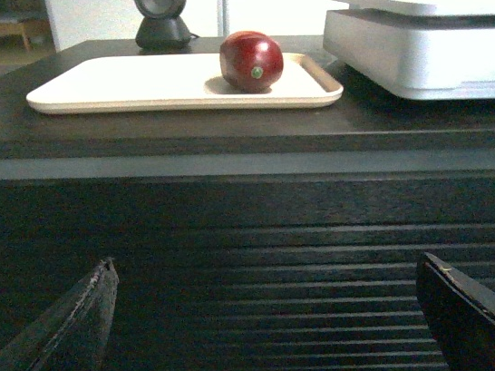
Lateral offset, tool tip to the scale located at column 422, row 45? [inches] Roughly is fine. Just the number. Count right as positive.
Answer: 6
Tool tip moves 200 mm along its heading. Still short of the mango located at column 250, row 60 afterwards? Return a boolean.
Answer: true
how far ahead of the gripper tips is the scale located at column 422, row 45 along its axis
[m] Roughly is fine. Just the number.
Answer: 0.22
